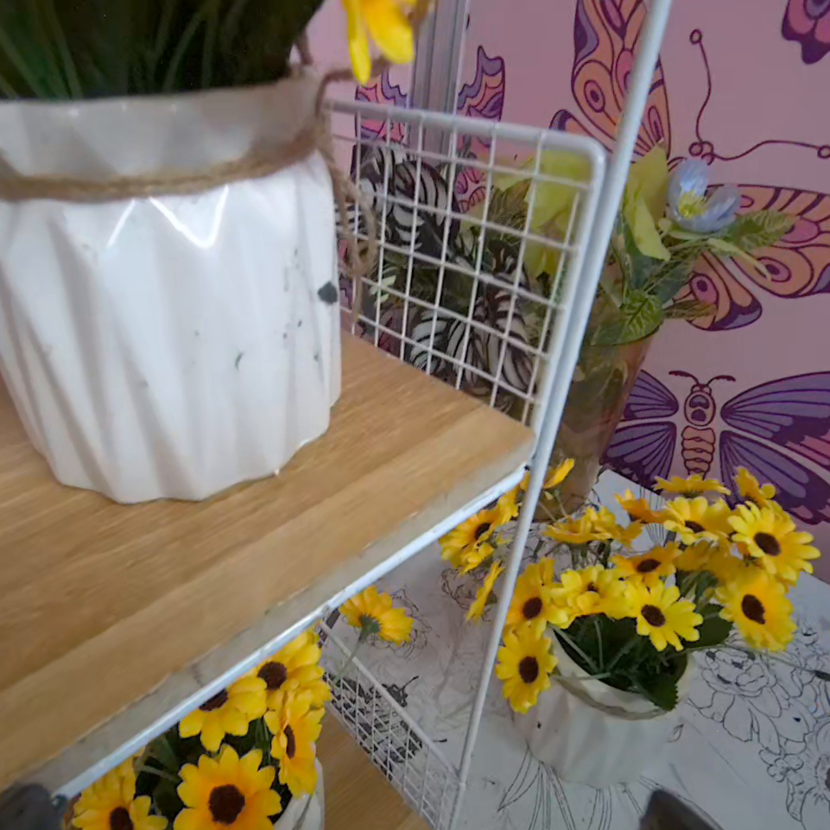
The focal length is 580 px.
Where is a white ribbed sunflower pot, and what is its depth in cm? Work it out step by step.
Pixel: (159, 310)
Edge pixels: (121, 98), (142, 500)
Size in the image = √((142 - 121)² + (500 - 98)²) = 403 px
Physical size ≈ 7.8 cm
Distance from the camera = focal length · physical size / size in the image = 580 · 7.8 / 403 = 11.2 cm
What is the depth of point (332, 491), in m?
0.147
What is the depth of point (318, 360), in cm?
14.5
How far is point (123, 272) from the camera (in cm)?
11.0
